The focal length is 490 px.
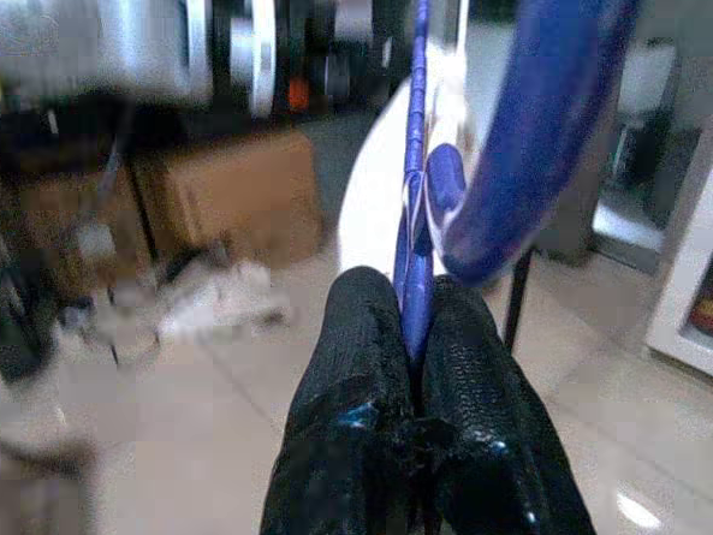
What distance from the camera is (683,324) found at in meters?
1.091

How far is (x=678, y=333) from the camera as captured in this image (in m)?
1.097

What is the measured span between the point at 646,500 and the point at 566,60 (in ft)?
3.552

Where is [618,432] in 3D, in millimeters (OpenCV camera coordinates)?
(549, 345, 1009)

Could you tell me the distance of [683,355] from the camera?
1.105m

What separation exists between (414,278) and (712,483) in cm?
114.8

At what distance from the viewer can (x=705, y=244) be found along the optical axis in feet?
3.277

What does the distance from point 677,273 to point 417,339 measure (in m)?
1.204

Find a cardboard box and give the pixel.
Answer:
(235, 196)

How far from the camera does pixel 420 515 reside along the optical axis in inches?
2.59

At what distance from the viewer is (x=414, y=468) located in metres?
0.063

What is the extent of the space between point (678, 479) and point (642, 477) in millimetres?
67

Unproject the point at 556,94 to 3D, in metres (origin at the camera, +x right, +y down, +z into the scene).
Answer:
(0.029, -0.025, 0.069)

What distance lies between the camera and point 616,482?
0.926 meters

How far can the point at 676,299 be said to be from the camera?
3.526 feet

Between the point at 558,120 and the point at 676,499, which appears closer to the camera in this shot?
the point at 558,120
